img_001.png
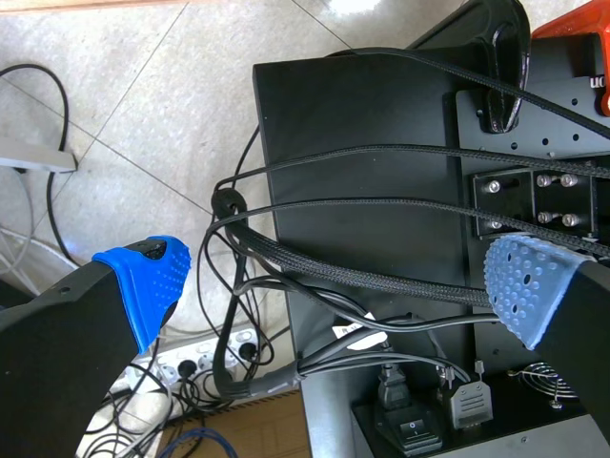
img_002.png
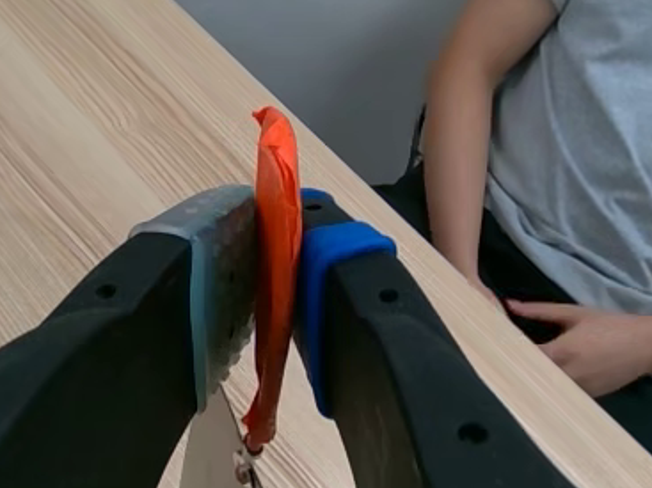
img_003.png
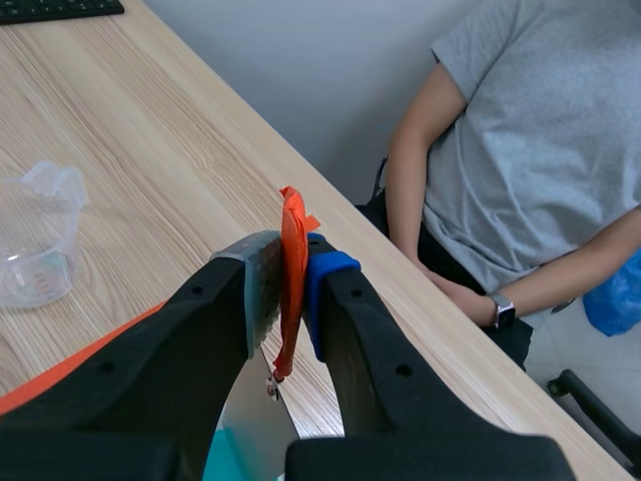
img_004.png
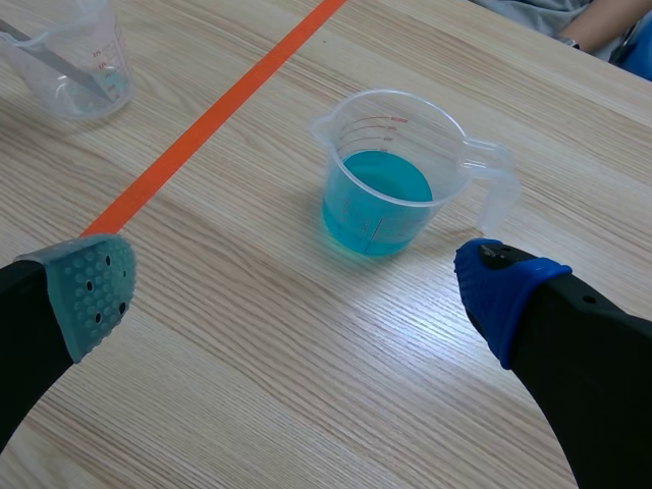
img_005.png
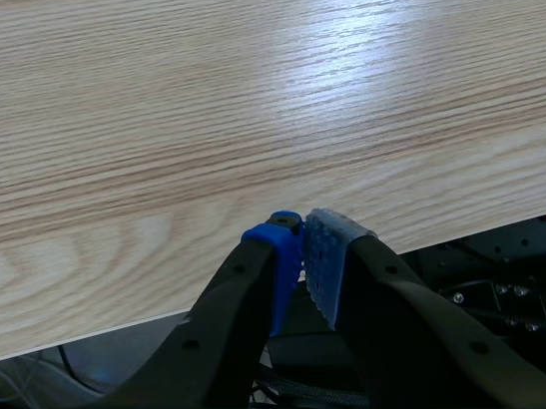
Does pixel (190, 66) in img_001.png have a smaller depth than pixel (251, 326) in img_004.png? nope
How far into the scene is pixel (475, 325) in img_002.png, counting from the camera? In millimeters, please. around 529 mm
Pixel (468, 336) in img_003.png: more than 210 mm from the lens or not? yep
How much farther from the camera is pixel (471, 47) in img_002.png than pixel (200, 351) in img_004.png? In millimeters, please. 527 mm
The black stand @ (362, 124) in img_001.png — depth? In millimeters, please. around 297 mm
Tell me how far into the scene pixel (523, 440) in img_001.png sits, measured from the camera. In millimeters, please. around 277 mm
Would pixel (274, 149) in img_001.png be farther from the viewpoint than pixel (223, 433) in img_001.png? nope
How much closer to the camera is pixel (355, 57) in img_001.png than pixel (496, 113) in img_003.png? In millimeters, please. 383 mm
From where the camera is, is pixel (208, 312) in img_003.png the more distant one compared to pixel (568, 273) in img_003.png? nope
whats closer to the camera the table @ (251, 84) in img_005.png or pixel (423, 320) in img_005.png pixel (423, 320) in img_005.png
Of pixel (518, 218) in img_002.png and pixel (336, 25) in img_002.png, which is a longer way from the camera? pixel (336, 25) in img_002.png
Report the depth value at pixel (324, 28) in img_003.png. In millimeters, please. around 801 mm
